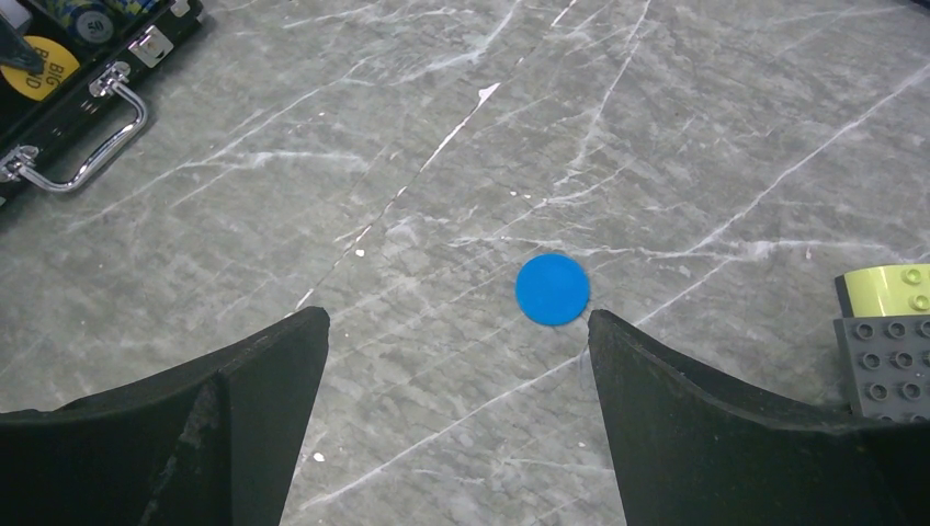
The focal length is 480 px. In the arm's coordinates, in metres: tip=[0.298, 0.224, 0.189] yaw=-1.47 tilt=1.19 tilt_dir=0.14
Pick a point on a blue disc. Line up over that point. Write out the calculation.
Blue disc: pixel (553, 289)
Spot straight below the gripper: (493, 373)
Gap right in the picture ≈ 0.042 m
Gap up in the picture ≈ 0.055 m
Picture right, in the arm's axes = (cos(yaw), sin(yaw)) = (cos(-1.47), sin(-1.47)) = (0.101, -0.995)
Picture up, in the arm's axes = (-sin(yaw), cos(yaw)) = (0.995, 0.101)
Move = gap right × picture right + gap up × picture up = 0.042 × (0.101, -0.995) + 0.055 × (0.995, 0.101) = (0.059, -0.036) m
Goal = tip + move = (0.298, 0.224) + (0.059, -0.036) = (0.357, 0.188) m
Distance to move = √(0.059² + (-0.036)²) = 0.069 m
Lined up to begin with (within 0.02 m)? 0.069 ≥ 0.02, so no
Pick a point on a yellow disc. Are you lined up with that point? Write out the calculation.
Yellow disc: pixel (33, 84)
Spot straight below the gripper: (493, 373)
Gap right in the picture ≈ -0.361 m
Gap up in the picture ≈ 0.221 m
Picture right, in the arm's axes = (cos(yaw), sin(yaw)) = (cos(-1.47), sin(-1.47)) = (0.101, -0.995)
Picture up, in the arm's axes = (-sin(yaw), cos(yaw)) = (0.995, 0.101)
Move = gap right × picture right + gap up × picture up = -0.361 × (0.101, -0.995) + 0.221 × (0.995, 0.101) = (0.183, 0.382) m
Goal = tip + move = (0.298, 0.224) + (0.183, 0.382) = (0.481, 0.606) m
Distance to move = √(0.183² + 0.382²) = 0.424 m
Lined up (within 0.02 m)? 0.424 ≥ 0.02, so no
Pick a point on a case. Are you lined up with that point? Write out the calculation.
Case: pixel (43, 125)
Spot straight below the gripper: (493, 373)
Gap right in the picture ≈ -0.349 m
Gap up in the picture ≈ 0.188 m
Picture right, in the arm's axes = (cos(yaw), sin(yaw)) = (cos(-1.47), sin(-1.47)) = (0.101, -0.995)
Picture up, in the arm's axes = (-sin(yaw), cos(yaw)) = (0.995, 0.101)
Move = gap right × picture right + gap up × picture up = -0.349 × (0.101, -0.995) + 0.188 × (0.995, 0.101) = (0.152, 0.366) m
Goal = tip + move = (0.298, 0.224) + (0.152, 0.366) = (0.450, 0.590) m
Distance to move = √(0.152² + 0.366²) = 0.396 m
Lined up (within 0.02 m)? 0.396 ≥ 0.02, so no
